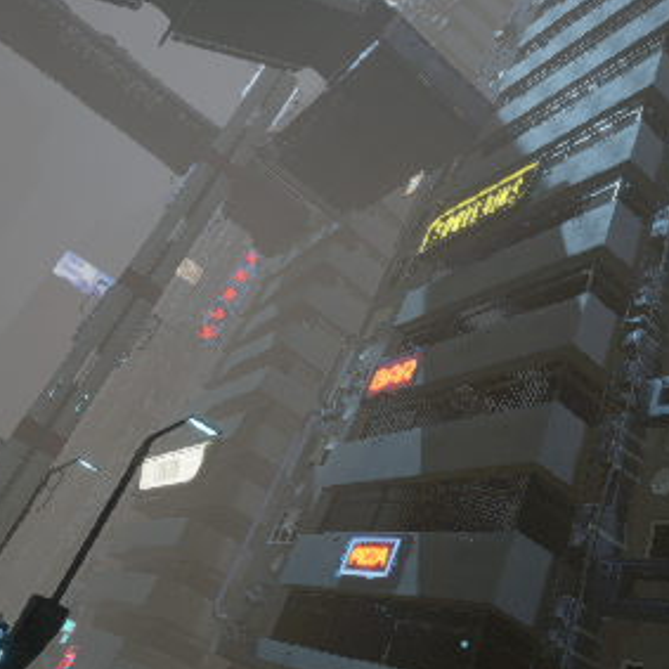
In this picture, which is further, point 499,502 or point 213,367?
point 213,367

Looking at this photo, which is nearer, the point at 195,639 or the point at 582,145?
the point at 582,145

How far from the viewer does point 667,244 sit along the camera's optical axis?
685 inches

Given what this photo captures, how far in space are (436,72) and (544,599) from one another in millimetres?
21990

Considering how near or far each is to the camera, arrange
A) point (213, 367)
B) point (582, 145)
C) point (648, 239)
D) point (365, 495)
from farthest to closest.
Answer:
point (213, 367)
point (582, 145)
point (365, 495)
point (648, 239)

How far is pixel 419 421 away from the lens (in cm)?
2094

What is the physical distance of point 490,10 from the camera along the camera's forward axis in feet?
189

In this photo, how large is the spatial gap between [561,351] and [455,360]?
4.02 m

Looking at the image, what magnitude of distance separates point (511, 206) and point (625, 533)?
1124 centimetres

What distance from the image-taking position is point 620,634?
14884 millimetres

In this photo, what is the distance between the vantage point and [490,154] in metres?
27.4

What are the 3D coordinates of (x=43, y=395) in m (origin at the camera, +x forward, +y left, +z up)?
(36.17, 13.42, -2.84)

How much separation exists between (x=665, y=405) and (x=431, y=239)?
42.9ft

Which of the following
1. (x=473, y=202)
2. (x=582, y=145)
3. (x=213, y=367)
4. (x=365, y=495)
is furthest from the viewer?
(x=213, y=367)

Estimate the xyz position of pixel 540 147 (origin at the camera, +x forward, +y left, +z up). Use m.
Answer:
(24.24, -6.76, 6.10)

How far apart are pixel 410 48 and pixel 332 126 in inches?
256

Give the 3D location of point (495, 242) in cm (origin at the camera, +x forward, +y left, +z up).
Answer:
(2354, -513, 292)

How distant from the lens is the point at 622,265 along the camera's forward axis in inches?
721

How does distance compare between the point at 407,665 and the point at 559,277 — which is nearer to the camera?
the point at 407,665

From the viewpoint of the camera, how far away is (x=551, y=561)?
48.8 ft

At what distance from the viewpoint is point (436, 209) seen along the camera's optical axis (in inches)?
1326

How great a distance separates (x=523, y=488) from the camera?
15.6 m

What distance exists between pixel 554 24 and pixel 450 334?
52.5ft
